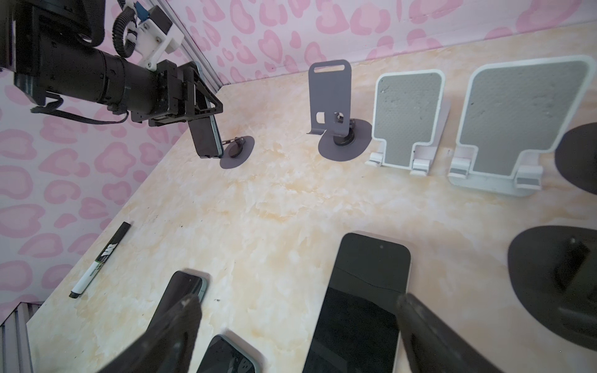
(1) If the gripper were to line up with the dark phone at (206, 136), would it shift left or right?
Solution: To center on the dark phone at (206, 136), the arm must translate left.
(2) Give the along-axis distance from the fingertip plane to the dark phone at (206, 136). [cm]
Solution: The approach depth from the fingertips to the dark phone at (206, 136) is about 31.2 cm.
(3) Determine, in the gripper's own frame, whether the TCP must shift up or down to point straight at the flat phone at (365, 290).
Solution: To aim directly at the flat phone at (365, 290), the end effector must shift, in its own frame, down.
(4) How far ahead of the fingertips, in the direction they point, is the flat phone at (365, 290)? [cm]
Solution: Projected onto the approach axis, the distance from the fingertips to the flat phone at (365, 290) comes to 7.7 cm.
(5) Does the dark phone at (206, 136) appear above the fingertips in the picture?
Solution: Yes.
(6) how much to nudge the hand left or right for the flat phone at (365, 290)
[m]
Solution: The arm's lateral step to align the jaws with the flat phone at (365, 290) is 0.065 m right.
